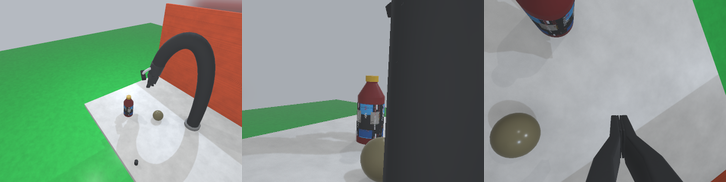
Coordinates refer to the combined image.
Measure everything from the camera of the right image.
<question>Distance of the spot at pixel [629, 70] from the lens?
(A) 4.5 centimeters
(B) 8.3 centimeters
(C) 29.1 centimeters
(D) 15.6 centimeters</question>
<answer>C</answer>
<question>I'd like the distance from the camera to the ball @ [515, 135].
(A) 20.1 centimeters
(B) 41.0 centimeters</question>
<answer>A</answer>
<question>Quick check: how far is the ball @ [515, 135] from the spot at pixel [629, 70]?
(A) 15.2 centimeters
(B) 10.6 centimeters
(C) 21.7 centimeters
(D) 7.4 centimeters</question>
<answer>C</answer>
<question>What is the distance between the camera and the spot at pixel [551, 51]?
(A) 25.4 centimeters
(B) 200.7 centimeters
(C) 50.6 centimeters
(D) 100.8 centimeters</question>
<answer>A</answer>
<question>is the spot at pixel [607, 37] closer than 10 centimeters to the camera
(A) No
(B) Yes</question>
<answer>A</answer>
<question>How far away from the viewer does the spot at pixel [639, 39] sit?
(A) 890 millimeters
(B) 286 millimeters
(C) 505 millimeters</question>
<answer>B</answer>
